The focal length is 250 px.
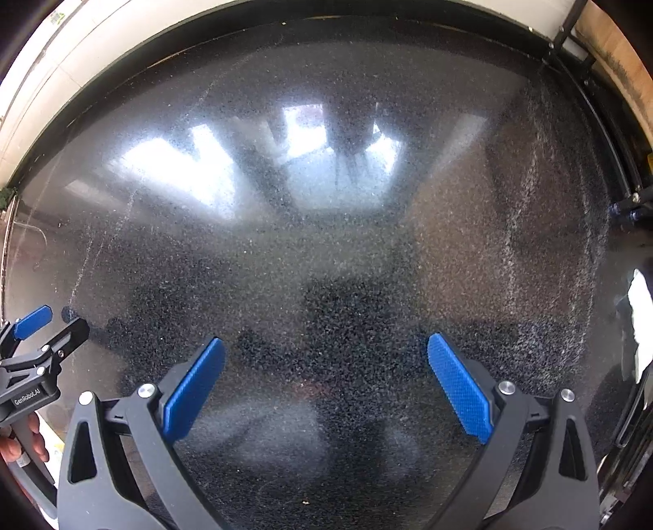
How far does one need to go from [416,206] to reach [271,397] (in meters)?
0.195

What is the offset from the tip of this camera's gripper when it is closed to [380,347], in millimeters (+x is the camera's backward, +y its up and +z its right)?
(-50, -24, 38)

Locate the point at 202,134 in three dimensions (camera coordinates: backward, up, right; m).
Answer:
(-0.214, 0.142, -0.134)

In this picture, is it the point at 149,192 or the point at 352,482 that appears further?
the point at 149,192

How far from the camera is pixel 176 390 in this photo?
0.227 ft

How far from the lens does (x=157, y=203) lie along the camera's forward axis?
0.207m

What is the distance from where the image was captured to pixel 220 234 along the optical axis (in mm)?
198

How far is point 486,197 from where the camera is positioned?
189 mm

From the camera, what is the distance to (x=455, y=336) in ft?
0.580

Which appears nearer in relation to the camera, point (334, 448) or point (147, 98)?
point (334, 448)

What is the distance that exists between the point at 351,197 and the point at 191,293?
0.518 feet

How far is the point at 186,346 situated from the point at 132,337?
0.250ft

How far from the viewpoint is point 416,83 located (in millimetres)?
209

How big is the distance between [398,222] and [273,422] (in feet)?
0.636

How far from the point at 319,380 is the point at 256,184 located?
0.169m

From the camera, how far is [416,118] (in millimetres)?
202

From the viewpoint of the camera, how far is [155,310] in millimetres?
192

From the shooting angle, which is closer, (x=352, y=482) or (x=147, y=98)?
(x=352, y=482)

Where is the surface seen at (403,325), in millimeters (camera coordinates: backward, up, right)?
(-181, -43, 57)

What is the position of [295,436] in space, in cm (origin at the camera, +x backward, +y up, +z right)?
(-17.2, -14.0, -2.7)

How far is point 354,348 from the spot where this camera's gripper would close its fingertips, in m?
0.060

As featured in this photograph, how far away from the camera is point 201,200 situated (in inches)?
8.00

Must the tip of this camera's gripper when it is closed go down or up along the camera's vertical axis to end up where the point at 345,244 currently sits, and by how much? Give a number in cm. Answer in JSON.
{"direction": "up", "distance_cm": 5.5}

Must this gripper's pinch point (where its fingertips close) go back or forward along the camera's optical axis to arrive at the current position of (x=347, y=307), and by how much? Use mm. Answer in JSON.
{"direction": "forward", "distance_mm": 56}

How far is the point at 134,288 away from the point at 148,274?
2.5 cm
